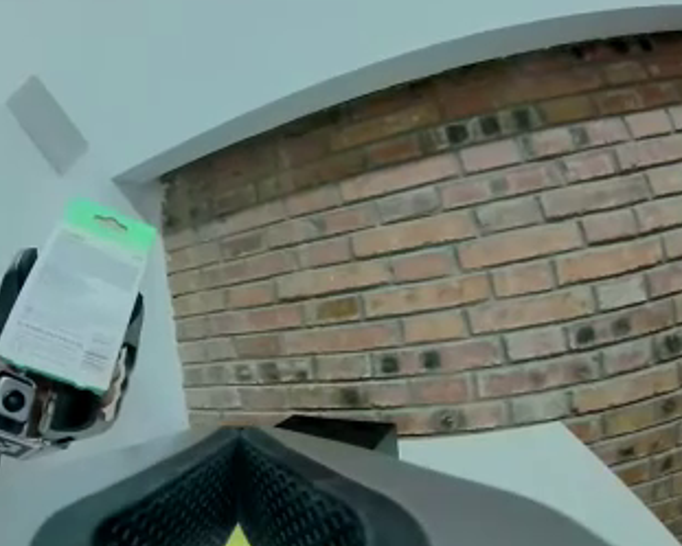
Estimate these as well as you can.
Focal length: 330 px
| measured depth of the package at (77, 297) | 163 millimetres |
| the point at (58, 40) camera distance | 591 millimetres |
| camera range to the point at (325, 251) | 687 millimetres |
| d(the point at (551, 345), the package at (77, 297)) | 703 millimetres |
